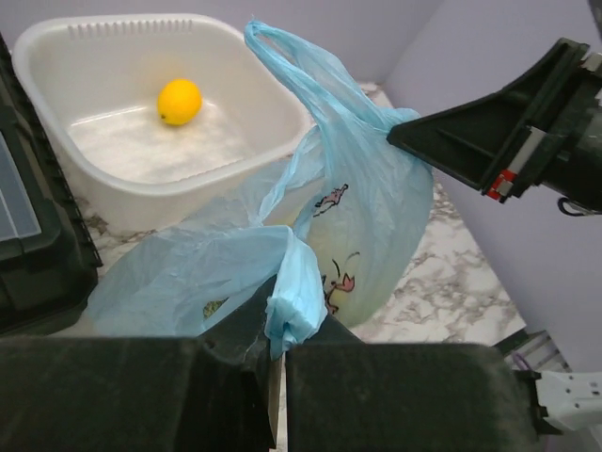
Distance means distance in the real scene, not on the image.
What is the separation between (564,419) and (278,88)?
2.026 feet

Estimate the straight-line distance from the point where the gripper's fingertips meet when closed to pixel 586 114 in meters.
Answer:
0.203

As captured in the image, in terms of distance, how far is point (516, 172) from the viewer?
0.229 metres

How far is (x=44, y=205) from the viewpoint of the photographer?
29.0cm

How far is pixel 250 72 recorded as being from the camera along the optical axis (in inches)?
24.55

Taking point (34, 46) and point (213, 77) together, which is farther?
point (213, 77)

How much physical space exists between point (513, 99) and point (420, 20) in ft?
2.551

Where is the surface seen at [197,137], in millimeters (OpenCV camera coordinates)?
(-188, -165, 649)

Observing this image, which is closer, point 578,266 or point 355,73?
point 578,266

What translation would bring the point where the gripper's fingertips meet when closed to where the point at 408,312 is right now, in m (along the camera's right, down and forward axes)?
(0.196, 0.128, 0.514)

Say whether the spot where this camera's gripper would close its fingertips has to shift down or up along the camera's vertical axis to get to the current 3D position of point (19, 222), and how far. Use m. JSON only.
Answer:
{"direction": "up", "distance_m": 0.025}

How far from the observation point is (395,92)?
39.67 inches

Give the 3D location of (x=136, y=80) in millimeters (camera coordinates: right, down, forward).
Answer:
(-269, -242, 589)

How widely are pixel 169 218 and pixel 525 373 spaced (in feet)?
1.793

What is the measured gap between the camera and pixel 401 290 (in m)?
0.682

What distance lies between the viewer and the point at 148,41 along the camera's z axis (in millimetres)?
552

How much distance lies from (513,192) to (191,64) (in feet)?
1.877

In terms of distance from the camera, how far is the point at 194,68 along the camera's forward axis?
634 millimetres

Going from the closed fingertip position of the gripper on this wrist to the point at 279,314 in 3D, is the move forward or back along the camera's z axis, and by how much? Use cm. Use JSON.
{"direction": "back", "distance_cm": 5.5}

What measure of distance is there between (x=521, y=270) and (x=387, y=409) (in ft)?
2.985

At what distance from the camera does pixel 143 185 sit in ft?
1.315

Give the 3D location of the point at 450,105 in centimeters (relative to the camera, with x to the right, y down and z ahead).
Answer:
(35.3, -30.0, 88.2)

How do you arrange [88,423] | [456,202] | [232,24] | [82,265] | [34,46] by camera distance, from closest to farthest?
[88,423], [82,265], [34,46], [232,24], [456,202]

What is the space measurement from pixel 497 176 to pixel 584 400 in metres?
0.393

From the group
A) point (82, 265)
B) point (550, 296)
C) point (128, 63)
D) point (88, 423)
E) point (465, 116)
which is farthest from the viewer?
point (550, 296)

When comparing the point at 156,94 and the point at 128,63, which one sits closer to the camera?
the point at 128,63

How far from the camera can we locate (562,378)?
0.475m
